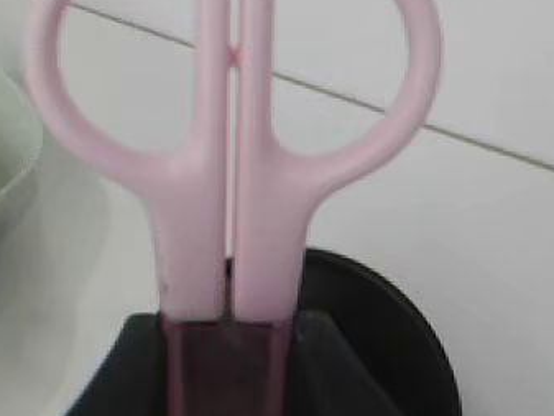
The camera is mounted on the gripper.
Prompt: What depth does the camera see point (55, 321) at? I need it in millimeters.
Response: Somewhere near 328 mm.

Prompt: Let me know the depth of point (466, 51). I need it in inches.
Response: The depth is 13.7 in.

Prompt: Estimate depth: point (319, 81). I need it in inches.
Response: Around 14.0 in.

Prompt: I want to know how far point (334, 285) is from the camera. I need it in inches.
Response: Point (334, 285) sits about 8.3 in away.

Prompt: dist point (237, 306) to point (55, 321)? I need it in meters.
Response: 0.241 m or so.

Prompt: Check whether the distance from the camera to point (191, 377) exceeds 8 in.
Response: No.

